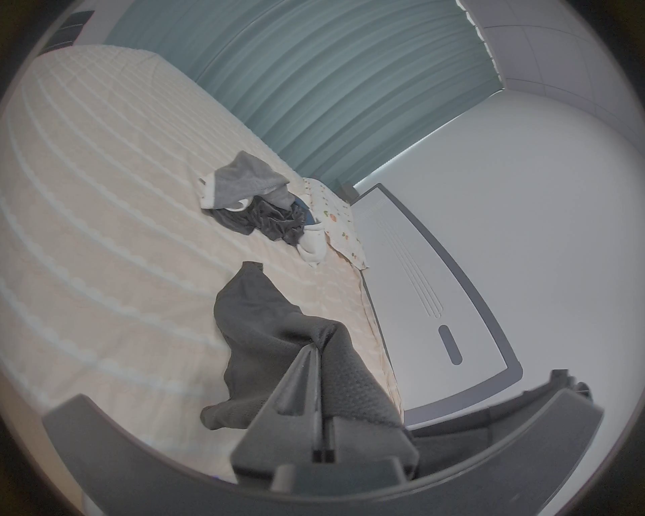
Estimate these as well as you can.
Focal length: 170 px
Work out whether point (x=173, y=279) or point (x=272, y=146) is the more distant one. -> point (x=272, y=146)
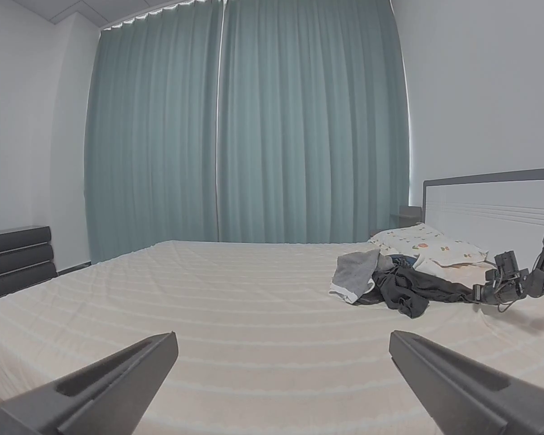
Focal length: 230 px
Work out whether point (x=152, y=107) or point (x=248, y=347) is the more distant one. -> point (x=152, y=107)
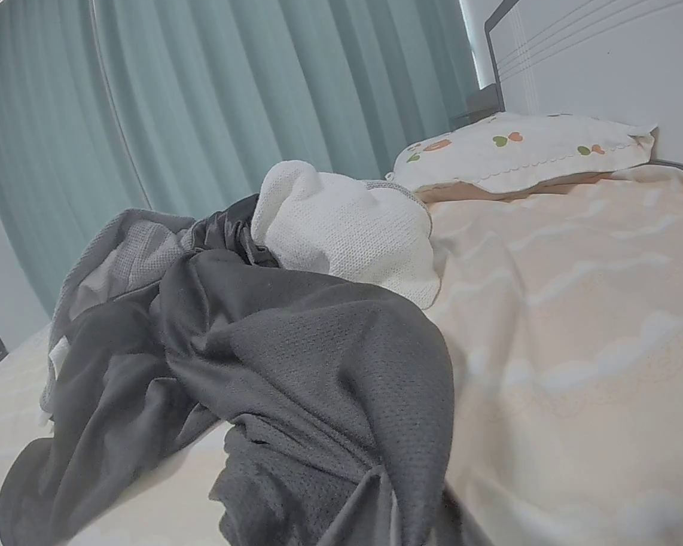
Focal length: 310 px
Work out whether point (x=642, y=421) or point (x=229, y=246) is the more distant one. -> point (x=229, y=246)
